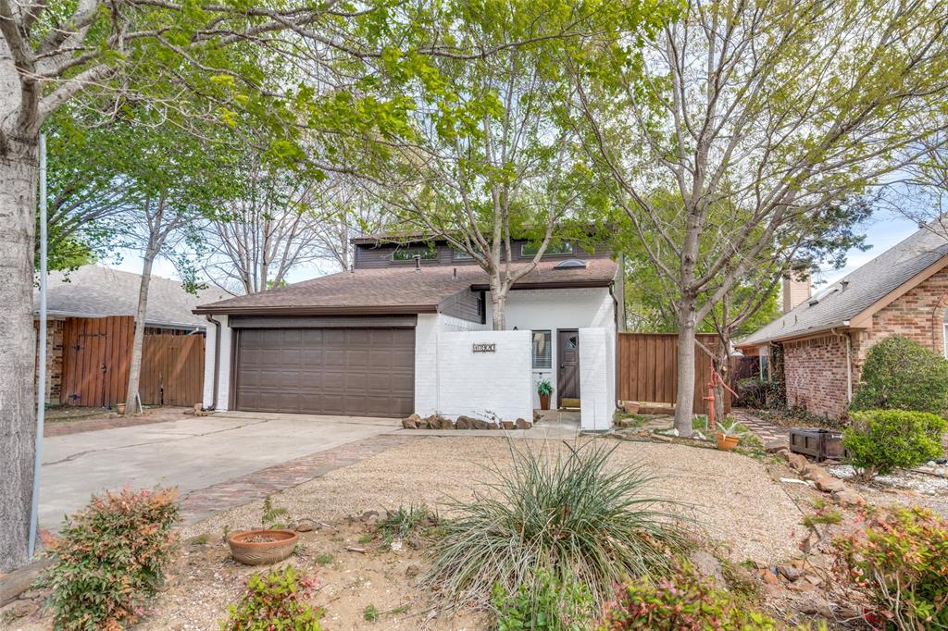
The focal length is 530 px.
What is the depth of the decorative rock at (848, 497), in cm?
550.6
